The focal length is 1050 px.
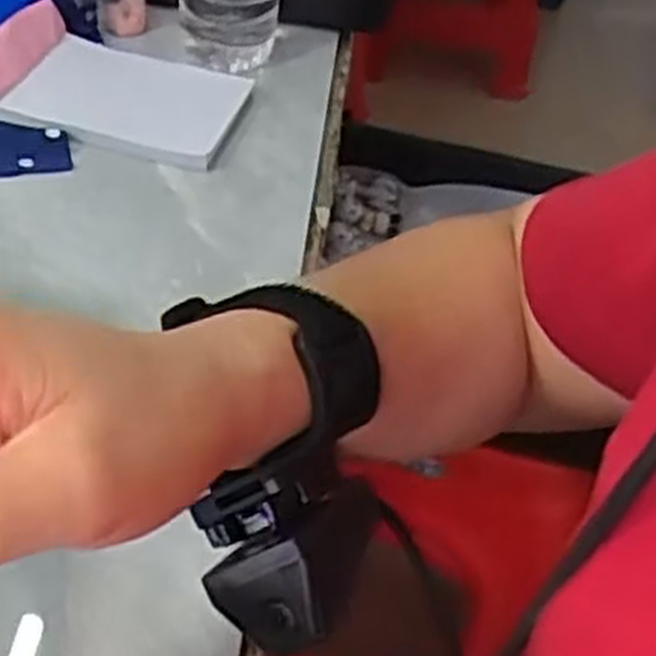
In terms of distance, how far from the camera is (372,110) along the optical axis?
6.022ft

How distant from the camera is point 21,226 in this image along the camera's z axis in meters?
0.53

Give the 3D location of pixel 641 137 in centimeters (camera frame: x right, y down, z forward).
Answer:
(73.5, -45.4, 255.0)

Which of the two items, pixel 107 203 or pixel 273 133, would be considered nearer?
pixel 107 203

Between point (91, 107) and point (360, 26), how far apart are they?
0.22 meters

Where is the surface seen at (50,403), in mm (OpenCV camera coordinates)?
(-58, 16, 217)

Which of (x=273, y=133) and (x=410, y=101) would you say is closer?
(x=273, y=133)

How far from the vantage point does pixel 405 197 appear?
0.96 meters

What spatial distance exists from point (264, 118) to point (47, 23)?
14.5 cm

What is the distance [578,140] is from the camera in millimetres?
2513

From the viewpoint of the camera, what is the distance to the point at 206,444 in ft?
0.80

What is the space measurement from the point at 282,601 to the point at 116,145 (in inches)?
14.00

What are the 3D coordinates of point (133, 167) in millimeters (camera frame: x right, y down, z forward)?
(-109, -90, 576)

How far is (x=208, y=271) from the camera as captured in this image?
518mm

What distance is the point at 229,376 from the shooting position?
258 mm

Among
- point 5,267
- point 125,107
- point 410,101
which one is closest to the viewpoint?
point 5,267

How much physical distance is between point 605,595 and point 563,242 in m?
0.14

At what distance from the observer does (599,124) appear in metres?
2.52

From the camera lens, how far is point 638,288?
12.90 inches

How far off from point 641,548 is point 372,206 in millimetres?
725

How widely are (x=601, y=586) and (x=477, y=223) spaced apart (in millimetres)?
184

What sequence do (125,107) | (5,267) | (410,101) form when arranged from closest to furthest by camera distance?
1. (5,267)
2. (125,107)
3. (410,101)

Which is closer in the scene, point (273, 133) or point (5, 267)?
point (5, 267)
